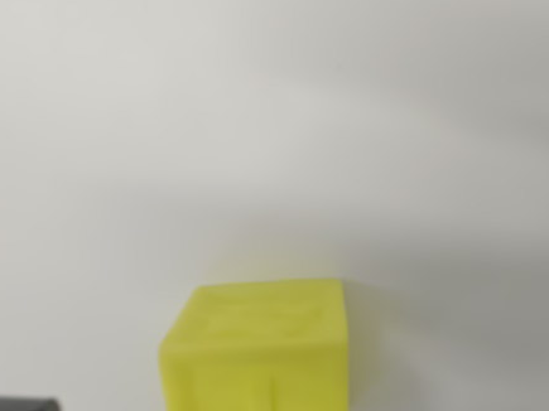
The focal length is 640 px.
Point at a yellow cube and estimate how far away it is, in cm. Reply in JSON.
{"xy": [254, 353], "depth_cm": 18.3}
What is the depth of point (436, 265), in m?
0.230
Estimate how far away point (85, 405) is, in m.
0.244
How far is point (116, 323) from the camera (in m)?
0.235
